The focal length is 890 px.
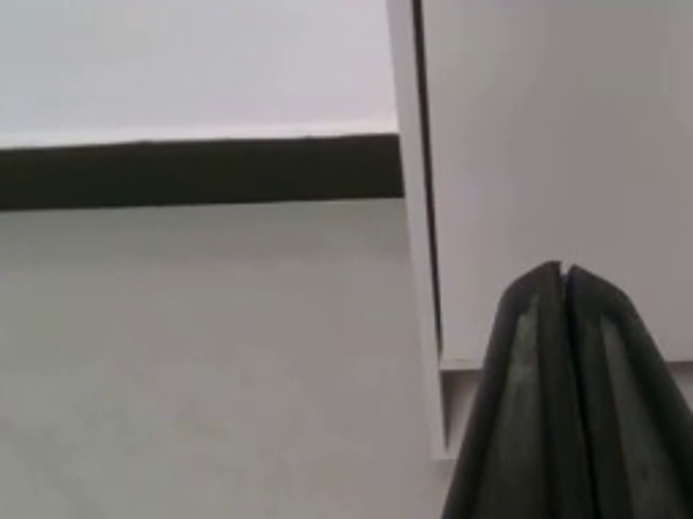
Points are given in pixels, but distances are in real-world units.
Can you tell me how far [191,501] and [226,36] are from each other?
0.876ft

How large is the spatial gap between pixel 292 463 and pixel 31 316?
202 mm

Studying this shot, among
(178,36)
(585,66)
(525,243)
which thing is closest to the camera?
(585,66)

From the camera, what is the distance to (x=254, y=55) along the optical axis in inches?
21.64

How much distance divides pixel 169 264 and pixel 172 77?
12.2cm

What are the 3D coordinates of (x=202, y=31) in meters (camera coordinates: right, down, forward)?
(-0.079, -0.129, 0.539)

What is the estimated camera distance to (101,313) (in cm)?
59.5

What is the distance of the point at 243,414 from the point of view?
54.1 centimetres

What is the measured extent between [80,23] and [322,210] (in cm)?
18.3

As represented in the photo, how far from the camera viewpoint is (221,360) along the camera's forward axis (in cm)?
56.4

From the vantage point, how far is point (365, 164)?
23.56 inches

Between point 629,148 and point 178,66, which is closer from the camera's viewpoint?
point 629,148

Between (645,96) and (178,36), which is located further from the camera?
(178,36)

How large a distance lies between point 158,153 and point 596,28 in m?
0.383

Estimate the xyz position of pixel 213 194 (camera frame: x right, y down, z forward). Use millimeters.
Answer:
(-86, -42, 623)

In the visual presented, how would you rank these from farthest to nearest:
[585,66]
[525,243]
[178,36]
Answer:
1. [178,36]
2. [525,243]
3. [585,66]

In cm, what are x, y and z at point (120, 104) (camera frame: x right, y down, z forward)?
(-13.4, -9.3, 58.0)

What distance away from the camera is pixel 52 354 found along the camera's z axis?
581mm

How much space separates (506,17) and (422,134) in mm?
53

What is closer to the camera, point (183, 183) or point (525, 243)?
point (525, 243)

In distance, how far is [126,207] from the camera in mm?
640

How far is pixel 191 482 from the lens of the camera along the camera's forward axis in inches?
20.41

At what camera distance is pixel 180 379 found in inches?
22.04
